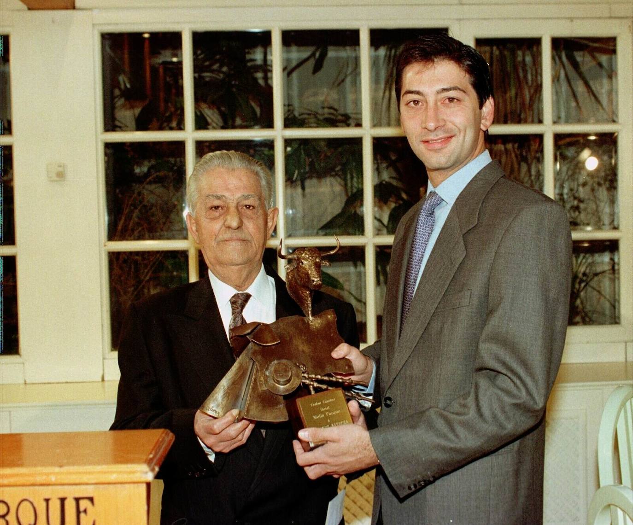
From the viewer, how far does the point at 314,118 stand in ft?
8.56

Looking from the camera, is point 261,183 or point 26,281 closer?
point 261,183

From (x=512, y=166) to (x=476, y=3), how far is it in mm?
693

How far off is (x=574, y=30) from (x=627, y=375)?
1443 mm

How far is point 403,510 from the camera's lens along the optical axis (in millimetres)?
1355

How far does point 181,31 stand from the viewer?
8.29 ft

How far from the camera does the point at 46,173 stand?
2.47 metres

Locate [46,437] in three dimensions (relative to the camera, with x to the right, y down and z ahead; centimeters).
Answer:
(-37, 24, 84)

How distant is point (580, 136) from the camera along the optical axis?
2660 millimetres

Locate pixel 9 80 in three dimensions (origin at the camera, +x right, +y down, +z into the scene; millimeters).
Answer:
(-1249, -739, 2496)

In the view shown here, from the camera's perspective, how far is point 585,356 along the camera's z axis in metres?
2.65

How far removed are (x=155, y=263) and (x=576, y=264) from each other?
183 cm

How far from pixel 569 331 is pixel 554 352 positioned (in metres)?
1.58

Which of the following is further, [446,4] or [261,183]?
[446,4]

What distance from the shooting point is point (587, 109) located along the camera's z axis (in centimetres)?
266

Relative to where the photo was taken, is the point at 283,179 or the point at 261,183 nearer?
the point at 261,183

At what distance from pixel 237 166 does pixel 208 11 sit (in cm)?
127

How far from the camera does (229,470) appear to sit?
1.42 meters

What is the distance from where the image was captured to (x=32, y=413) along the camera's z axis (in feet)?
7.50

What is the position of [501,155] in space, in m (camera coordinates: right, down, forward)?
(0.80, -0.46, 2.66)

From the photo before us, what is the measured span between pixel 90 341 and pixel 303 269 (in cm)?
146
